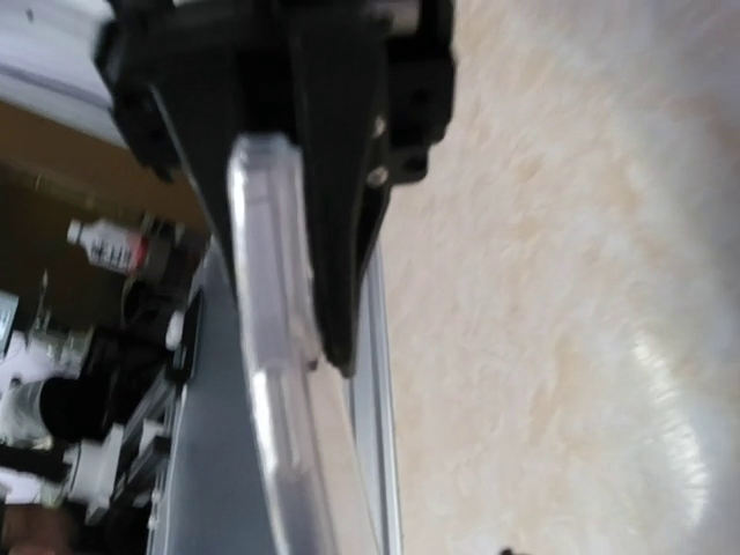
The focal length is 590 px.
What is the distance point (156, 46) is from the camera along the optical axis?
14.2 cm

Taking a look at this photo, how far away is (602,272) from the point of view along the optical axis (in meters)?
0.25

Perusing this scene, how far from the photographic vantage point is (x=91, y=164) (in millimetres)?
1604

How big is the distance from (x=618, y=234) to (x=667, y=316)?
4.9 centimetres

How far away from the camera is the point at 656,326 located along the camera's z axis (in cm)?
21.5

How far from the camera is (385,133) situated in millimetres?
166

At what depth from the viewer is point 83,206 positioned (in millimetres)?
4181

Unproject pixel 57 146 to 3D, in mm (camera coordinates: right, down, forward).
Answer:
(-882, -377, 1558)

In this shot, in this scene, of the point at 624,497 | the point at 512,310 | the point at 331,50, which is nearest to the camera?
the point at 331,50

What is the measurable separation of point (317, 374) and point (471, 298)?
22.6cm

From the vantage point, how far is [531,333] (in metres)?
0.28

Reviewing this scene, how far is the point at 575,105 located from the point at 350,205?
0.21 meters

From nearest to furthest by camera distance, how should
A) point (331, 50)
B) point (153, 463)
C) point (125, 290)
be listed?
point (331, 50) < point (153, 463) < point (125, 290)

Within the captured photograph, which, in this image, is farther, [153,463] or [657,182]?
[153,463]

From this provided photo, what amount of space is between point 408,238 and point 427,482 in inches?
6.79

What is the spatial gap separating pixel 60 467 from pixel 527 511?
38.88 inches

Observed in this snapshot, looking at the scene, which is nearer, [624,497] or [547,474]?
[624,497]

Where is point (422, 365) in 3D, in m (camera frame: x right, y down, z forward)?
(0.034, 0.052, 0.346)

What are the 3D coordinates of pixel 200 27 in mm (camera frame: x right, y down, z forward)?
(-42, -65, 143)

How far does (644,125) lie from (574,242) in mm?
63

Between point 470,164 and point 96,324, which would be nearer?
point 470,164

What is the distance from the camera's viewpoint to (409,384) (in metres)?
0.35

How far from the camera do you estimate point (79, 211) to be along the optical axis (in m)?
4.15
